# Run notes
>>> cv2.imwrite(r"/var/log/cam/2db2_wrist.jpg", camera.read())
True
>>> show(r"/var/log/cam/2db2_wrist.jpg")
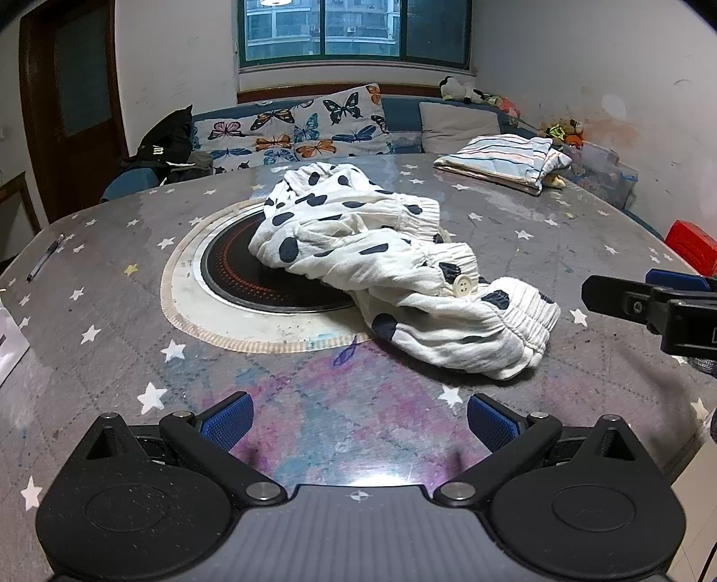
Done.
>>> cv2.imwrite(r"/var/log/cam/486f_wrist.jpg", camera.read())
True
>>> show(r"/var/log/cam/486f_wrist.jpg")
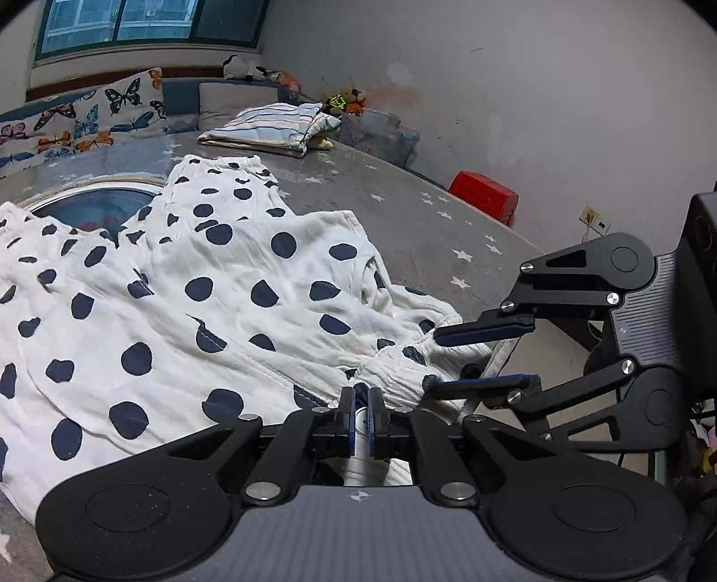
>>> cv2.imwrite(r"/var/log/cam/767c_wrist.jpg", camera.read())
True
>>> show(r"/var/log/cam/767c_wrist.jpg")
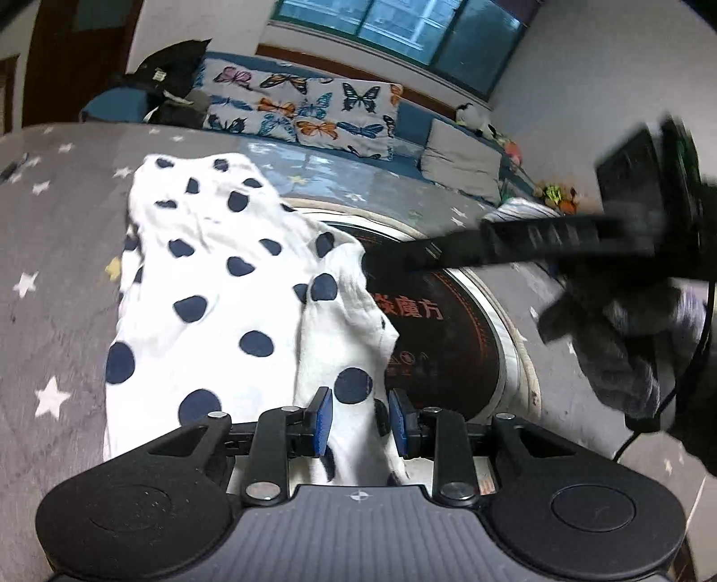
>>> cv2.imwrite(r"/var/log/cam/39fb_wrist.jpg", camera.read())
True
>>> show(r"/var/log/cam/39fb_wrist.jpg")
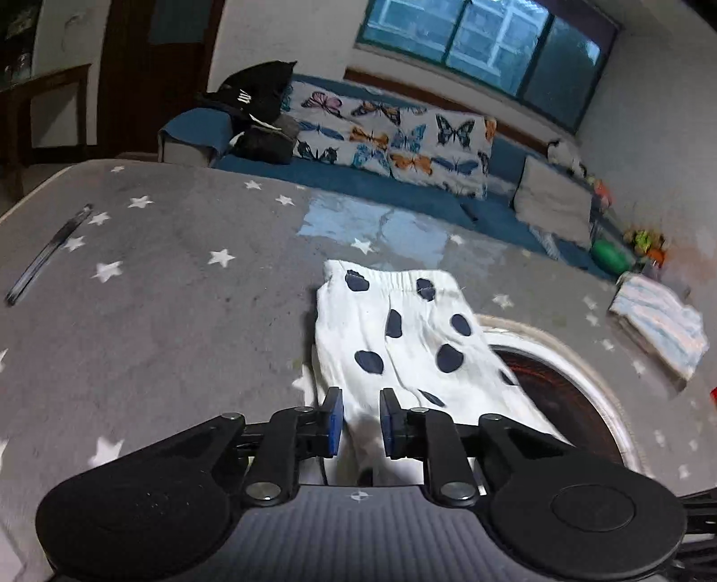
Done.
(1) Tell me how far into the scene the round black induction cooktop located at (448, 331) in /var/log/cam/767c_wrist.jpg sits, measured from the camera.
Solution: 26.5 centimetres.
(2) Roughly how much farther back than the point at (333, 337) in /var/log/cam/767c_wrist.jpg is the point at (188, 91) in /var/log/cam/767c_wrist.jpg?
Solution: 89.8 centimetres.
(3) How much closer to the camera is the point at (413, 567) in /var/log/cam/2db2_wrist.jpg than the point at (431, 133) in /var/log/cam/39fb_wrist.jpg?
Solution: 150.5 centimetres.
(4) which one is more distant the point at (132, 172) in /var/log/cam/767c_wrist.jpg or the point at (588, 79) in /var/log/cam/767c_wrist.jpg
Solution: The point at (588, 79) in /var/log/cam/767c_wrist.jpg.
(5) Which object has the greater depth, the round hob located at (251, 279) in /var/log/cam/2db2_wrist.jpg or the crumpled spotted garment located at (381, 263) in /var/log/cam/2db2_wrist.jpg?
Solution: The round hob.
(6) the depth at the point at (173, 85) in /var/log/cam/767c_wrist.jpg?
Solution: 102.2 centimetres.
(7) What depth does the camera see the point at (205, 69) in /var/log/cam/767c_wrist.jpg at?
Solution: 126.4 centimetres.
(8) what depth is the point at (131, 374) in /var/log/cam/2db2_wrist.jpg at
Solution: 19.8 centimetres.
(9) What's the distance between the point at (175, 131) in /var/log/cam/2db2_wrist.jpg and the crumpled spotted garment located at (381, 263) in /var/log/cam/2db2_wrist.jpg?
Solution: 200.4 centimetres.
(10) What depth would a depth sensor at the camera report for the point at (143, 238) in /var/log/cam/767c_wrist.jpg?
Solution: 19.2 centimetres.
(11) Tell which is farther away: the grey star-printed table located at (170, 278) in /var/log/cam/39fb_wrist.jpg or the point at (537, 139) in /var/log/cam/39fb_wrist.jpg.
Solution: The point at (537, 139) in /var/log/cam/39fb_wrist.jpg.
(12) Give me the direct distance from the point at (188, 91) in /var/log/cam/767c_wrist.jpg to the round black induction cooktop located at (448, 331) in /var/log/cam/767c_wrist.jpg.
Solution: 155.2 centimetres.
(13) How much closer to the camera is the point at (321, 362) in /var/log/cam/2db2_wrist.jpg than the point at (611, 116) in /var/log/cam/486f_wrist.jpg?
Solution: 84.4 centimetres.
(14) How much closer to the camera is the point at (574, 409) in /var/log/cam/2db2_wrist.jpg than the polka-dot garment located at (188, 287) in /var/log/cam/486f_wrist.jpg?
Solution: 3.0 centimetres.
